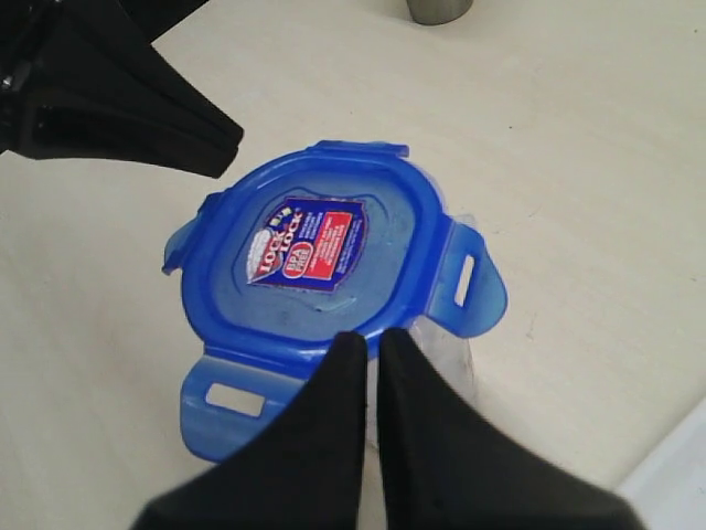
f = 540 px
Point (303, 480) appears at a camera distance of 6.0 centimetres.
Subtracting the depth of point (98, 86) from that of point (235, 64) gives 42.6 centimetres.
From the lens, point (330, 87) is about 52.0 centimetres away.
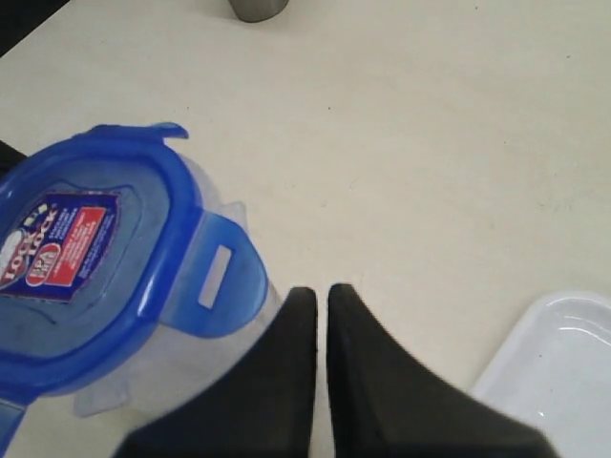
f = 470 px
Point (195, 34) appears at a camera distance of 52.1 centimetres.
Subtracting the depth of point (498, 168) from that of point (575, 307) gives -6.8 centimetres.
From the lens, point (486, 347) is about 27.3 centimetres away.
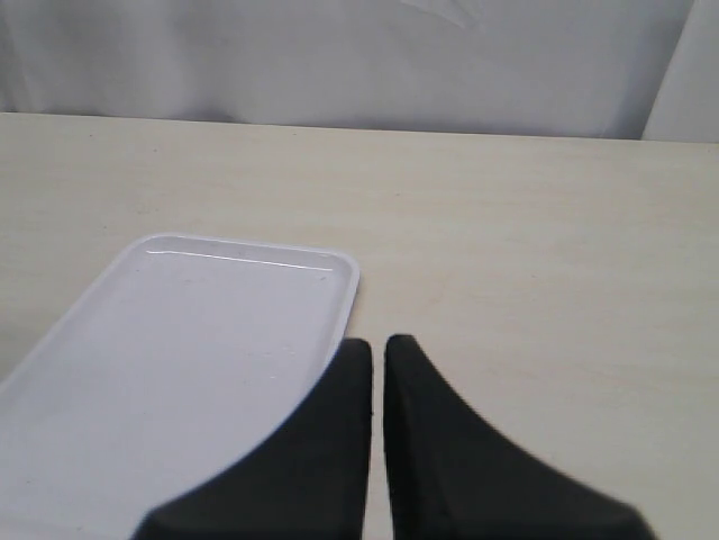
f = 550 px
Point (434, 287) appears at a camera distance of 44.4 centimetres.
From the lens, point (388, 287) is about 44.3 centimetres away.
